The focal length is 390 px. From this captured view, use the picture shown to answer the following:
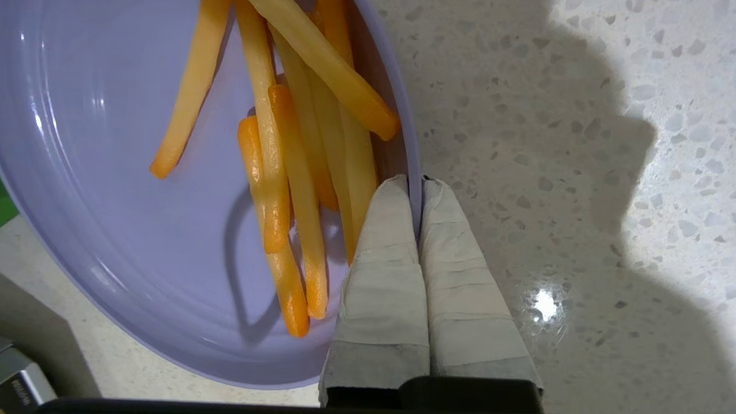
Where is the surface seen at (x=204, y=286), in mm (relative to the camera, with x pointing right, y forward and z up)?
(-86, 205, -42)

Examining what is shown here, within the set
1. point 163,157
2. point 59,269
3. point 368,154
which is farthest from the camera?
point 59,269

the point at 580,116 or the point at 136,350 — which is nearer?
the point at 580,116

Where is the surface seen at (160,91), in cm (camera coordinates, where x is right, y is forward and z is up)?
(-9.9, 18.8, 5.5)

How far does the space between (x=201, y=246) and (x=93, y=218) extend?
0.194 ft

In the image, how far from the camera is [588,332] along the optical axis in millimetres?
170

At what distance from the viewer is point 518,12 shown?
0.467 feet

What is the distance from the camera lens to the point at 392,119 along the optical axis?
11.9 centimetres

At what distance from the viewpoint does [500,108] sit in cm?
15.4

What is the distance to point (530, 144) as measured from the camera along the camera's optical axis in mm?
154

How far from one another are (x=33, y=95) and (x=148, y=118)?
53 millimetres

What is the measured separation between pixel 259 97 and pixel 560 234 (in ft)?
0.438

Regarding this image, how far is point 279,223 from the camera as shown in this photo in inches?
6.38

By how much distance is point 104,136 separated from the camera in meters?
0.199

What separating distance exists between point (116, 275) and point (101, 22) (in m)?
0.124

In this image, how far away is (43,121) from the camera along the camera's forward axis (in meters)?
0.192

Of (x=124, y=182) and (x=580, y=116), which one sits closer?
(x=580, y=116)

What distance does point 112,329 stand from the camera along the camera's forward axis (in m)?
0.262

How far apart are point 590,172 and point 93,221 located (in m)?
0.238

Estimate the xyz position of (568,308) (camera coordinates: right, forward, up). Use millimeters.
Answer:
(89, 170, -45)

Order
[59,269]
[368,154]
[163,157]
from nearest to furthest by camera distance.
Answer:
[368,154] < [163,157] < [59,269]

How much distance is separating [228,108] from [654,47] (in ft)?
0.555

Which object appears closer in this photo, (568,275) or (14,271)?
(568,275)
